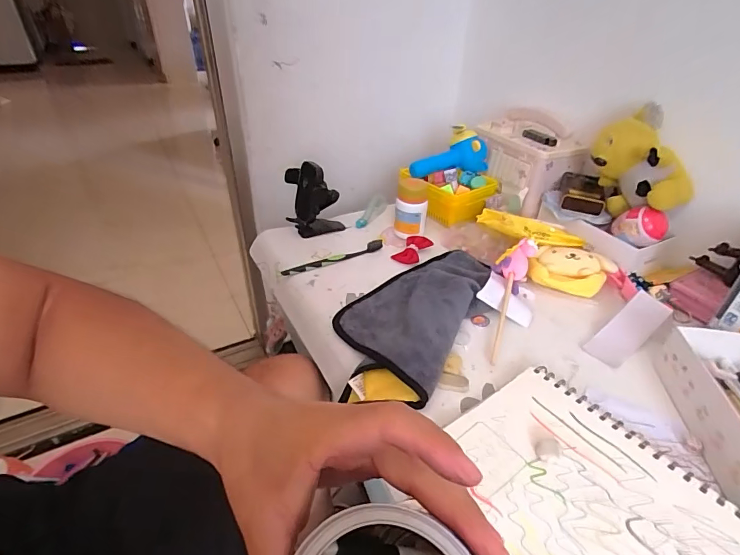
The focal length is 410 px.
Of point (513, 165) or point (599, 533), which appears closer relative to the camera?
point (599, 533)

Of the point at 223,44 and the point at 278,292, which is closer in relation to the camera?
the point at 278,292

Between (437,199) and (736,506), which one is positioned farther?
(437,199)

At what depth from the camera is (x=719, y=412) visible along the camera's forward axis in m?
0.383

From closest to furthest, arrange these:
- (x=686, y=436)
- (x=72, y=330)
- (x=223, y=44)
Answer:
(x=72, y=330), (x=686, y=436), (x=223, y=44)

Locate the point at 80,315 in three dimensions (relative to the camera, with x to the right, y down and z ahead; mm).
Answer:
(-206, 27, 295)

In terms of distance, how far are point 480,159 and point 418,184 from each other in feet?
0.516

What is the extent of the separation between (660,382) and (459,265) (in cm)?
28.2

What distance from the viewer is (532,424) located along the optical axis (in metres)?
0.401

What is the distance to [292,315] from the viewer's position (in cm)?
58.2

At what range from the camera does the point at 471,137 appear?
2.294 ft

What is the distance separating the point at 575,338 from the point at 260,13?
70.6 centimetres

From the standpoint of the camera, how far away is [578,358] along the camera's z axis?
19.13 inches

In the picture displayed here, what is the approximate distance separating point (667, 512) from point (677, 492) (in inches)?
0.89

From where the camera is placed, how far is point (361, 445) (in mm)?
173

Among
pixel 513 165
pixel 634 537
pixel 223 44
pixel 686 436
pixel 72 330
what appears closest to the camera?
pixel 72 330

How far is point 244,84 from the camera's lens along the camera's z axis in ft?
2.792

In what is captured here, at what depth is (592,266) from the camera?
1.885 ft

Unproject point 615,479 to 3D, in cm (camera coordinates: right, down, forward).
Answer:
(21.3, 17.5, 35.9)

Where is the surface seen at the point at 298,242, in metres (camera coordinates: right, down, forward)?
(-0.118, -0.057, 0.682)

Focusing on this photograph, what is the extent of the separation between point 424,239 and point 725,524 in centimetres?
47.0

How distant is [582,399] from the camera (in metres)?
0.424

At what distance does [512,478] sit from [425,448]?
255mm
